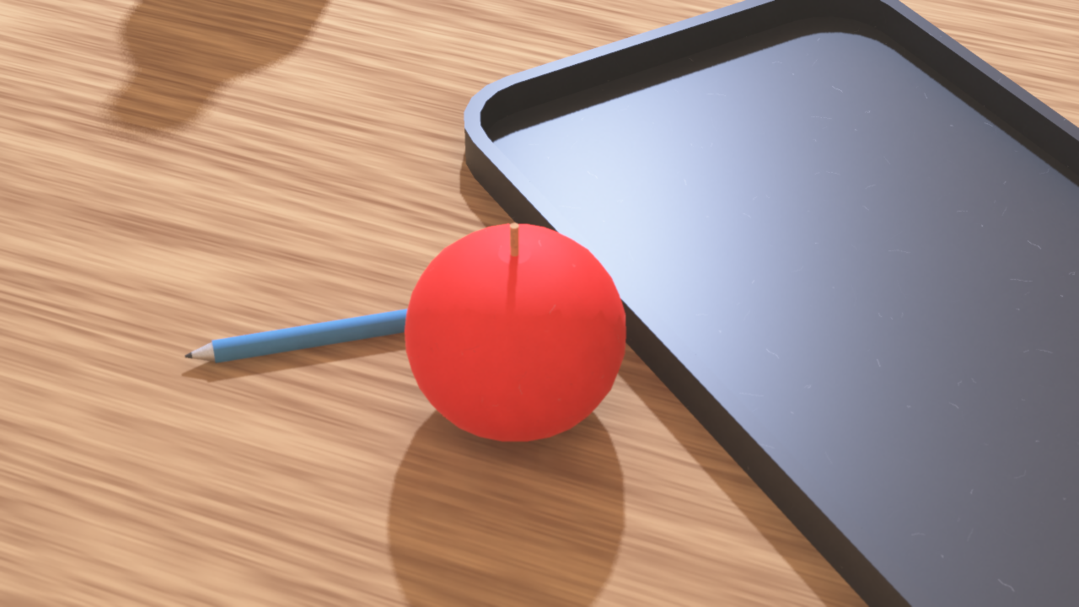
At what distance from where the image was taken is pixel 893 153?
2.081 ft

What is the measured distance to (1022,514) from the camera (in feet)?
1.642

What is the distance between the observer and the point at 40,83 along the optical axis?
0.674m

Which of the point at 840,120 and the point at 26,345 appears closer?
the point at 26,345

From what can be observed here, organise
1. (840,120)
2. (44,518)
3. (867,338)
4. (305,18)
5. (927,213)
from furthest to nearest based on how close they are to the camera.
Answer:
1. (305,18)
2. (840,120)
3. (927,213)
4. (867,338)
5. (44,518)

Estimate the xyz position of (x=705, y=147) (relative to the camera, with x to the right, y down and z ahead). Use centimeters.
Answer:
(6.1, -5.7, 63.7)

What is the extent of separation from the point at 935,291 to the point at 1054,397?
5.8 cm

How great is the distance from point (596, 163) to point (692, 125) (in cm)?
4.3

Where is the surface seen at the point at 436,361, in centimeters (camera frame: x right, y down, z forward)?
(-2.9, 1.6, 49.7)

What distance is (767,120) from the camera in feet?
2.132

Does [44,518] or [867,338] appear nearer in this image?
[44,518]

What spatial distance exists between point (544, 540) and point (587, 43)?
0.864ft

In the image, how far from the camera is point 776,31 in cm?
69.7

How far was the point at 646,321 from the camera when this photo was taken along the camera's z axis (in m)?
0.544

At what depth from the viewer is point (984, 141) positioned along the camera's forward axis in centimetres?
64.0

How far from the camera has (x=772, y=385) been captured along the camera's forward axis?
1.776ft

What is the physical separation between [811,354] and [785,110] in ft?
0.445
